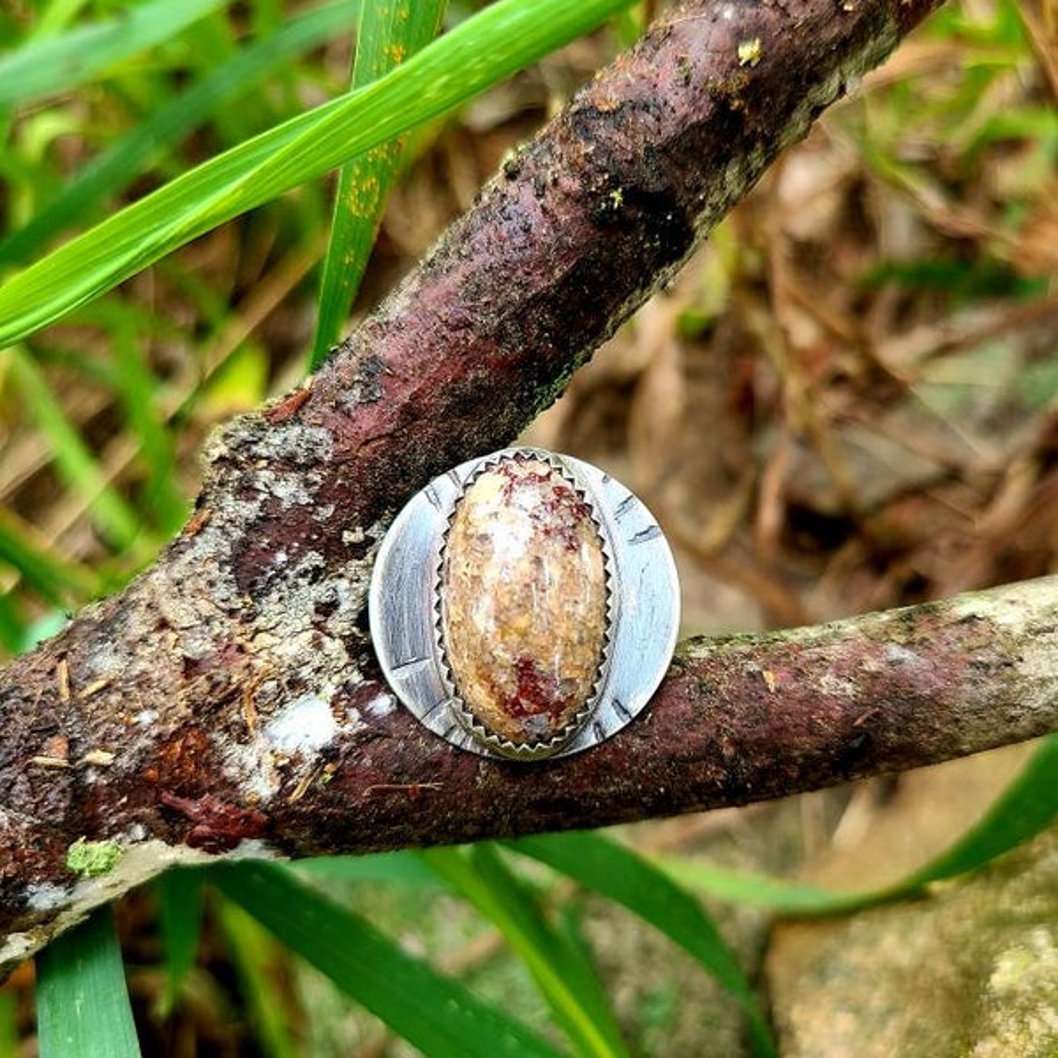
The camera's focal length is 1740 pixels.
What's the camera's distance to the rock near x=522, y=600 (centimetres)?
15.5 centimetres
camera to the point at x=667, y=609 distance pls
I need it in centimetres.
16.1 centimetres
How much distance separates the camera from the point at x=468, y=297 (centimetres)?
15.4 centimetres
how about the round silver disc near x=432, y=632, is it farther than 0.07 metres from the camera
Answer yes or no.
Yes
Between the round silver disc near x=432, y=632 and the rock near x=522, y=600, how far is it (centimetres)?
0.9 centimetres
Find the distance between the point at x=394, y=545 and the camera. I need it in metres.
0.157 metres
